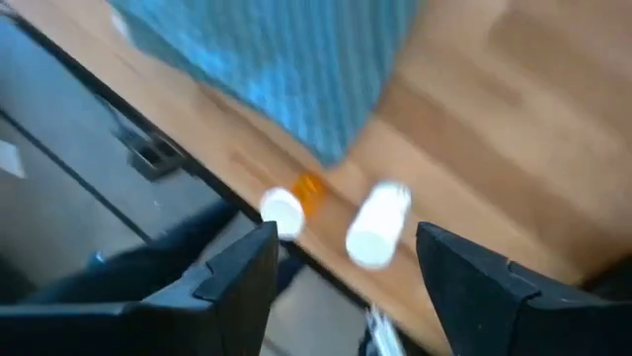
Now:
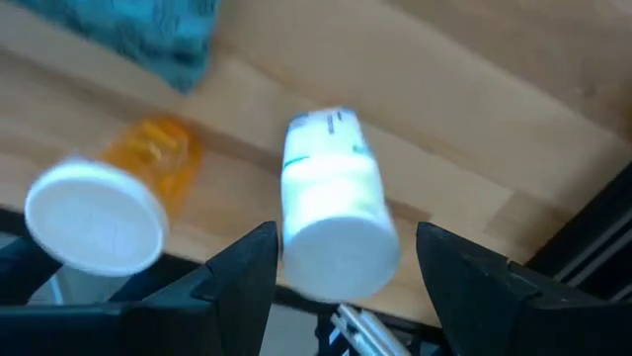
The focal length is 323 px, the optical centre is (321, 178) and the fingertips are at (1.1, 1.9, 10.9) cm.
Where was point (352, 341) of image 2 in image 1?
[372, 333]
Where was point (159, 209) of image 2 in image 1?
[304, 217]
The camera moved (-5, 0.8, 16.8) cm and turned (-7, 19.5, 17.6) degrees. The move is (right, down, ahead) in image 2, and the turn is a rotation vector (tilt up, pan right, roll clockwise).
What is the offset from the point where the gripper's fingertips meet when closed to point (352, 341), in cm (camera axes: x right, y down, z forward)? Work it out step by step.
Same point in image 1: (372, 333)
Lens distortion: small
Without the rotation = (372, 333) rotated by (7, -19.5, -17.6) degrees = (299, 280)
Disparity in y = 280 − 341 = -61 px
Pixels from centre = 280 − 178 = 102 px
Depth = (focal length × move down − pixels from centre × move ahead) ÷ disparity = (323 × 0.8 − 102 × 16.8) ÷ (-61) = (258.4 − 1713.6) ÷ (-61) = -1455.2 ÷ (-61) = 23.9 cm
Right of the camera = (x − centre x) × depth ÷ focal length = (352 − 321) × 23.9 ÷ 323 = 2.3 cm
Down from the camera = (y − centre y) × depth ÷ focal length = (341 − 178) × 23.9 ÷ 323 = 12.1 cm
From the fingertips = (right, down, depth) − fingertips = (2.3, 12.1, 23.9) − (1.1, 1.9, 10.9) = (1.2, 10.2, 13.0) cm
Is that point where the fingertips would close? no
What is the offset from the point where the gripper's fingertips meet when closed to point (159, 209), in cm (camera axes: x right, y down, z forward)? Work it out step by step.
Same point in image 1: (304, 217)
Lens distortion: small
Without the rotation = (304, 217) rotated by (7, -19.5, -17.6) degrees = (197, 200)
Disparity in x = 197 − 159 = 38 px
Pixels from centre = 197 − 321 = -124 px
Depth = (focal length × move right − pixels from centre × move ahead) ÷ disparity = (323 × (-5) − (-124) × 16.8) ÷ 38 = (-1615 − (-2083.2)) ÷ 38 = 468.2 ÷ 38 = 12.3 cm
Right of the camera = (x − centre x) × depth ÷ focal length = (159 − 321) × 12.3 ÷ 323 = -6.2 cm
Down from the camera = (y − centre y) × depth ÷ focal length = (209 − 178) × 12.3 ÷ 323 = 1.2 cm
From the fingertips = (right, down, depth) − fingertips = (-6.2, 1.2, 12.3) − (1.1, 1.9, 10.9) = (-7.3, -0.7, 1.4) cm
Is that point where the fingertips would close? no
